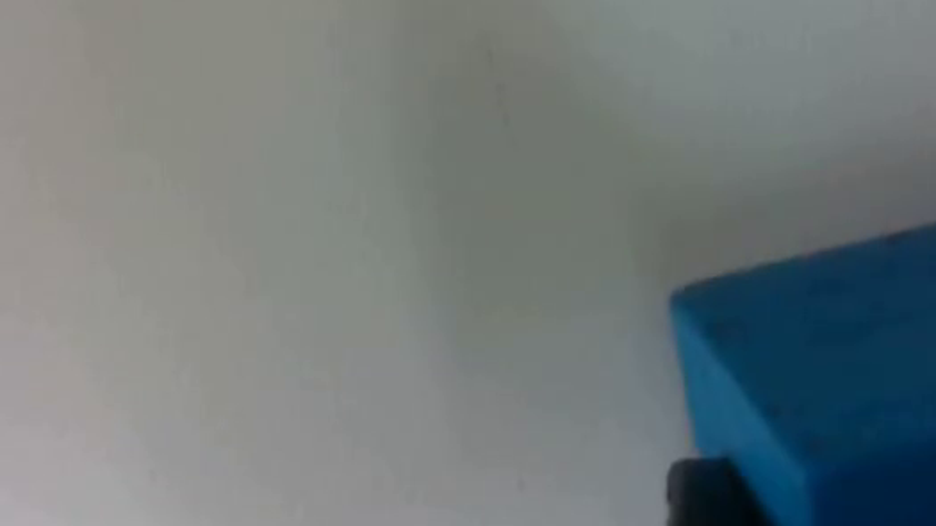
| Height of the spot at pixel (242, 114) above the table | 0.0 cm |
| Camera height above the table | 12.5 cm |
